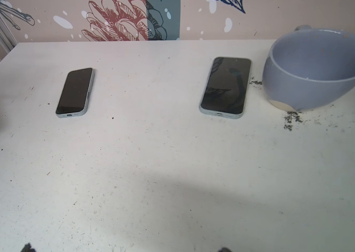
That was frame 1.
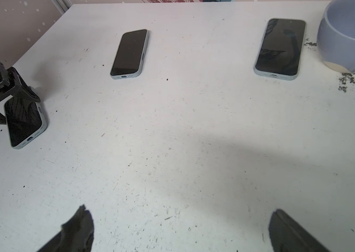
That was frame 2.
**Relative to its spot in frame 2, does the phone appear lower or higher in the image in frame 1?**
Lower.

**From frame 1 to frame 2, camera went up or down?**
Down.

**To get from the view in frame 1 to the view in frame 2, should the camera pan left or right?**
Left.

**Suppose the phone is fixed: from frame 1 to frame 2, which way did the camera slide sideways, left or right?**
Left.

